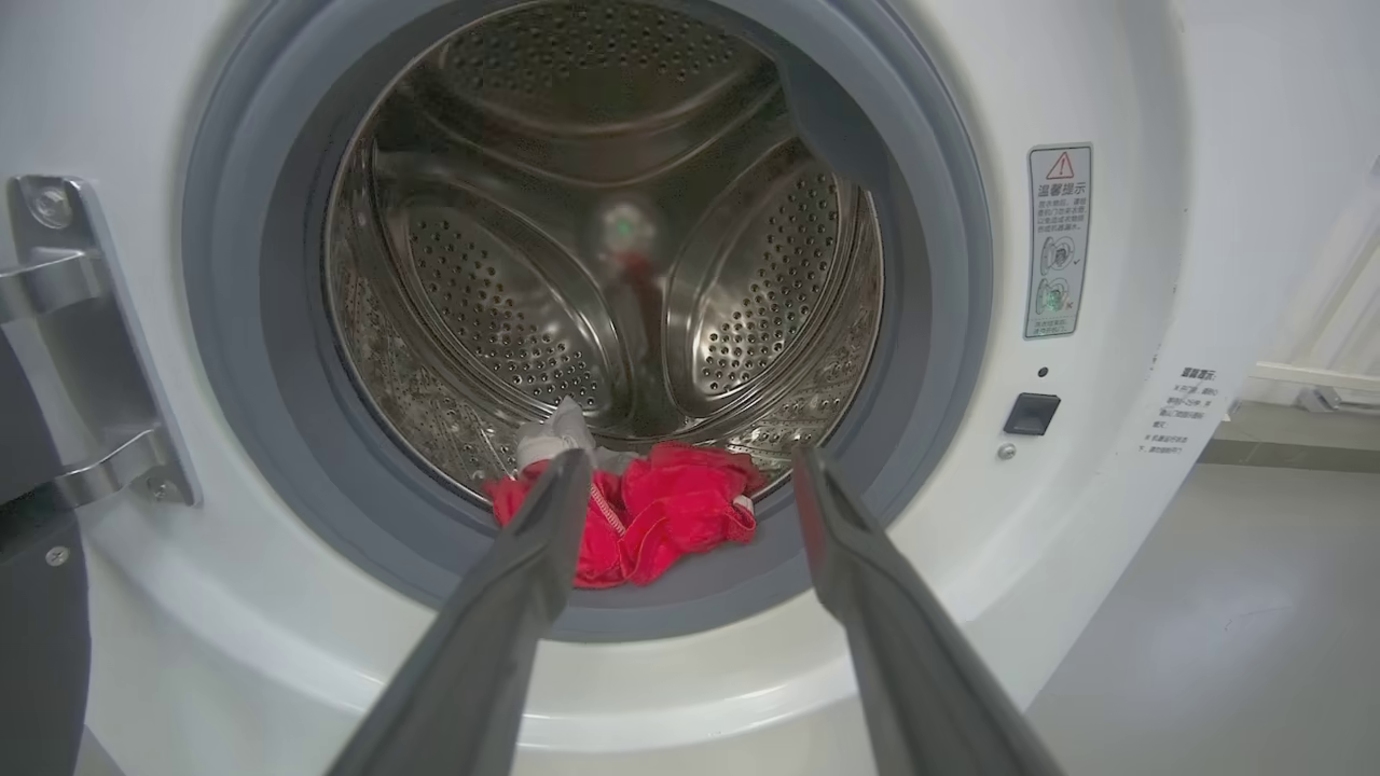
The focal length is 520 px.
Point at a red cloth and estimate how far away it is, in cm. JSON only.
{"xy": [668, 510], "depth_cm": 30.2}
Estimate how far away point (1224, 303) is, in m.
0.205
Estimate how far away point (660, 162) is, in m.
0.485
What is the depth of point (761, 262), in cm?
51.4
